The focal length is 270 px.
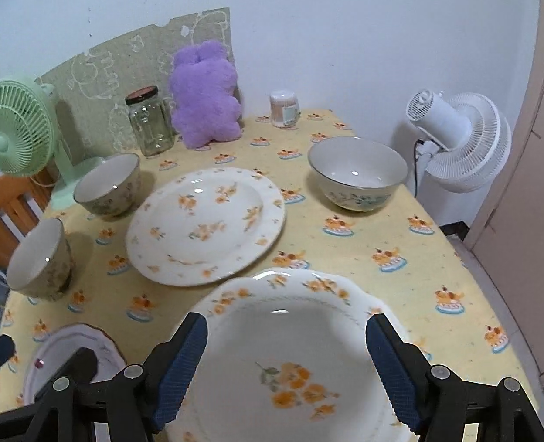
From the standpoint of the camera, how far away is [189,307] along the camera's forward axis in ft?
0.884

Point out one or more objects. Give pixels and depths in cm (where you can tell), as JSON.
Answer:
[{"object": "white fan", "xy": [462, 141], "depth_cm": 51.6}, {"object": "clear glass jar", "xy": [150, 123]}, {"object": "mint-green desk fan", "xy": [11, 138]}, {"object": "purple plush toy", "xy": [205, 96], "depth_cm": 46.4}]

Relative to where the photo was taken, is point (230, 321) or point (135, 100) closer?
point (230, 321)

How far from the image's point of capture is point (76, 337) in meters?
0.217

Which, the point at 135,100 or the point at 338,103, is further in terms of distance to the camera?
the point at 338,103

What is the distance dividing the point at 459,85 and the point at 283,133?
63.3 cm

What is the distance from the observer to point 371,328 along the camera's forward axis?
98 millimetres

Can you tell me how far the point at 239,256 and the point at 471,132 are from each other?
2.028ft

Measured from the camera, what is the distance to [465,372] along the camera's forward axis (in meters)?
0.180

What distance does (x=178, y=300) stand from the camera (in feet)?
0.908

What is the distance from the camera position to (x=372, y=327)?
3.85 inches

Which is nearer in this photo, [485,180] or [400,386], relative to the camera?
[400,386]

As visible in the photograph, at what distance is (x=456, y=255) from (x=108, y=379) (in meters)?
0.431

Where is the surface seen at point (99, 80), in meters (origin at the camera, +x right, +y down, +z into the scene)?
(-0.391, -0.327, 0.454)

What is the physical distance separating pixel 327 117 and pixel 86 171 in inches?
22.14

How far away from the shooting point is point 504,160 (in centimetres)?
44.0

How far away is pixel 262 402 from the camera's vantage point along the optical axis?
18.4 cm

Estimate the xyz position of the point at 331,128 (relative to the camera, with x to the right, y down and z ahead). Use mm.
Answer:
(124, -198, 537)
